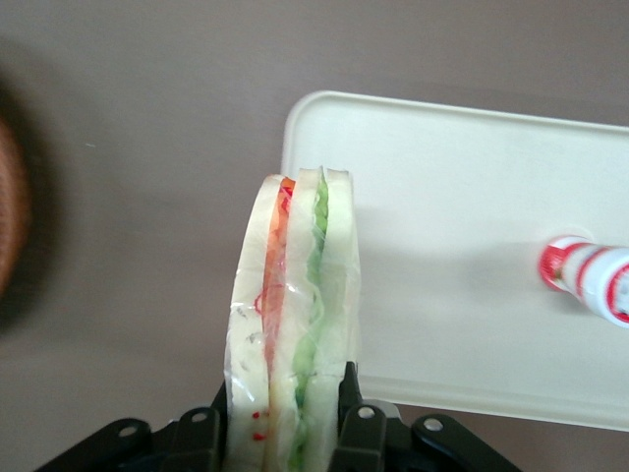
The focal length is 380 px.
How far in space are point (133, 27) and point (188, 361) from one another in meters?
0.299

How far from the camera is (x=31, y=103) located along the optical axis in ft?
1.072

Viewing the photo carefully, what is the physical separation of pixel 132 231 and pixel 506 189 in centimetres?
33.3

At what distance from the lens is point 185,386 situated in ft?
1.215

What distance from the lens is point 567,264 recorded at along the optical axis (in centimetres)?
30.3

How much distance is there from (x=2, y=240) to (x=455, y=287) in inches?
14.42

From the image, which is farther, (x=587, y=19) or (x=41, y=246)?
(x=41, y=246)

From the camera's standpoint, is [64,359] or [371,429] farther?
[64,359]

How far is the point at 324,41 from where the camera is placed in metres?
0.313

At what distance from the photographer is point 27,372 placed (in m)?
0.371

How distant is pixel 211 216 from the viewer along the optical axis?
340mm

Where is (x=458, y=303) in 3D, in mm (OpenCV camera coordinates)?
(127, 56, 343)

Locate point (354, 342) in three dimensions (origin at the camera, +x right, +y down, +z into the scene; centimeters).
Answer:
(1.4, 3.7, 14.1)

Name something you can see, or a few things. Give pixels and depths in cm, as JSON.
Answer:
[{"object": "sandwich", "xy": [295, 324], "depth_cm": 13.1}]

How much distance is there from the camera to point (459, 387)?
1.173ft

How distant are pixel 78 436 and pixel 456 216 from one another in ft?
1.398

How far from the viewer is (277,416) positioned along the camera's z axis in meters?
0.117

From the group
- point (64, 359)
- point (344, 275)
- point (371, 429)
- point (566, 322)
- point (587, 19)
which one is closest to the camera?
point (371, 429)
